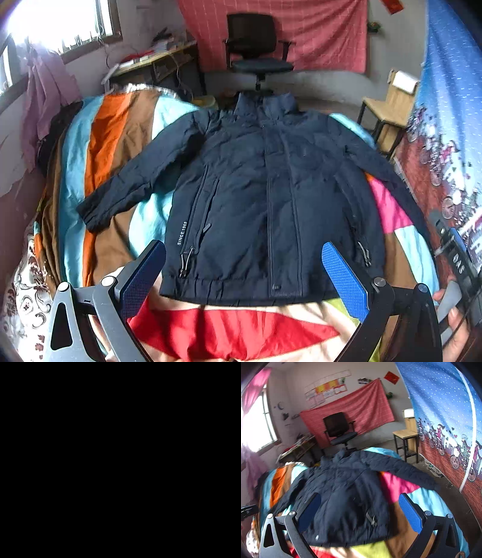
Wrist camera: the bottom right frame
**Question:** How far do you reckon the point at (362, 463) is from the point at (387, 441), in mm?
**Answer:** About 1718 mm apart.

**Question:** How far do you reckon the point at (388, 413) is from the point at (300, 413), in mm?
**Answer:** About 1983 mm apart.

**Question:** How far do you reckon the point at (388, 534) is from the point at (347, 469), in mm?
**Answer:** About 441 mm apart.

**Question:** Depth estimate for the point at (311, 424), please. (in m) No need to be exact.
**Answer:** The point at (311, 424) sits about 1.64 m away.

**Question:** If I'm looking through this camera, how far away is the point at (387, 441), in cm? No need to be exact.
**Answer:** It's about 206 cm away.

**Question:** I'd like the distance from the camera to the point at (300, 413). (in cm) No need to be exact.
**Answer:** The camera is 147 cm from the point at (300, 413).

